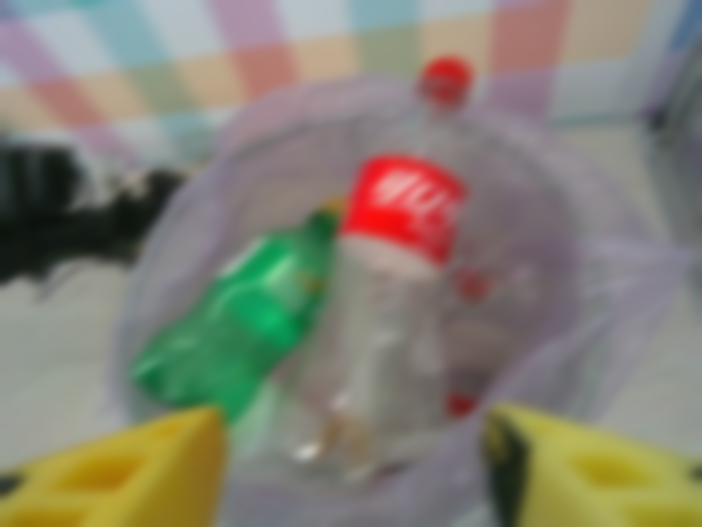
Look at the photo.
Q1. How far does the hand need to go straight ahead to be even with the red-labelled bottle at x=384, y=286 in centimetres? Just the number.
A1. 10.7

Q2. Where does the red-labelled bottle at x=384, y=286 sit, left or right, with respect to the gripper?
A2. right

